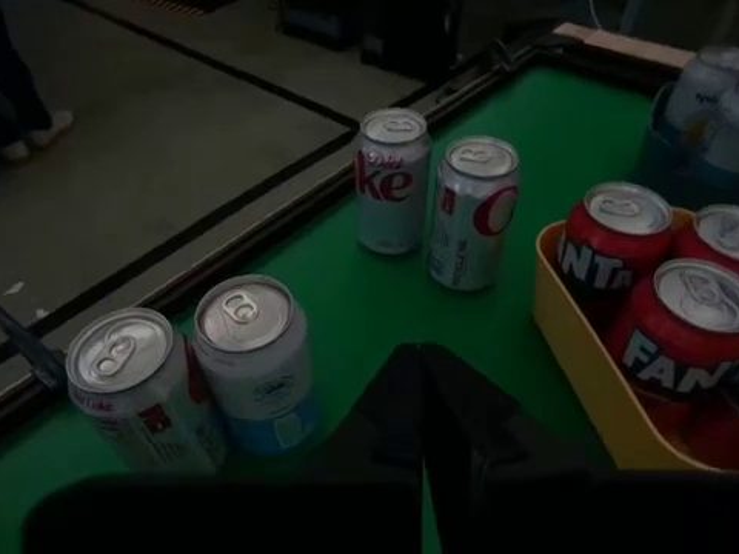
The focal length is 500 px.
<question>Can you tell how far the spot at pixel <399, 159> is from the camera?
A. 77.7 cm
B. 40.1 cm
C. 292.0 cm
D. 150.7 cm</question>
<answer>B</answer>
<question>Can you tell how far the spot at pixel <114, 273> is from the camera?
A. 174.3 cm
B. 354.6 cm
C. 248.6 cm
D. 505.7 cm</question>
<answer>A</answer>
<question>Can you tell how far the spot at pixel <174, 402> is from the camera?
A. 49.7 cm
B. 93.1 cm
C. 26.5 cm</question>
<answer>C</answer>
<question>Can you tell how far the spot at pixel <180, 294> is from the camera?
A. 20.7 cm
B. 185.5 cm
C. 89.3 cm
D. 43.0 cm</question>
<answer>D</answer>
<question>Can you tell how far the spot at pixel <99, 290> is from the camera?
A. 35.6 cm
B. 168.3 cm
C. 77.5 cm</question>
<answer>B</answer>
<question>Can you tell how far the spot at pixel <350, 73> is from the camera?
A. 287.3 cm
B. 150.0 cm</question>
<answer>A</answer>
